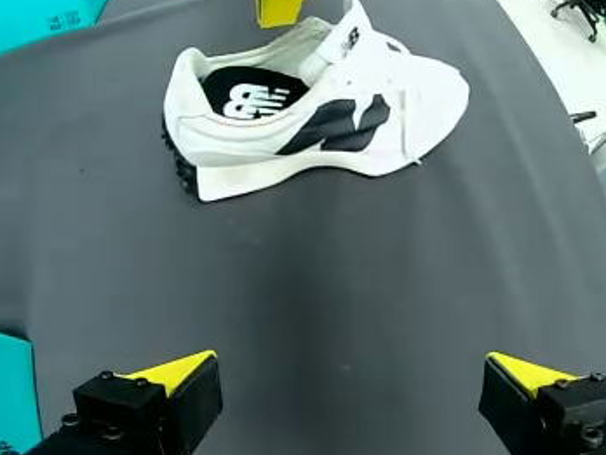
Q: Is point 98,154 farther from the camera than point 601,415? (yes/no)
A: Yes.
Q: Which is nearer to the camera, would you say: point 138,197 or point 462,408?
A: Point 462,408.
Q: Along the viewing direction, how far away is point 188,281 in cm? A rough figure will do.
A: 28 cm.
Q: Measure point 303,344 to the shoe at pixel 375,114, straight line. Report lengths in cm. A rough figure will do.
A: 19 cm.
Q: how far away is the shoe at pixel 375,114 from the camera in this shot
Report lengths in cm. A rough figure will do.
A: 28 cm.
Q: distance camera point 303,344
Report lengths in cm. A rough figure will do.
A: 27 cm.
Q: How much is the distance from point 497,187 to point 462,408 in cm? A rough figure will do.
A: 22 cm.
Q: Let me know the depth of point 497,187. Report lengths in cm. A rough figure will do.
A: 34 cm.
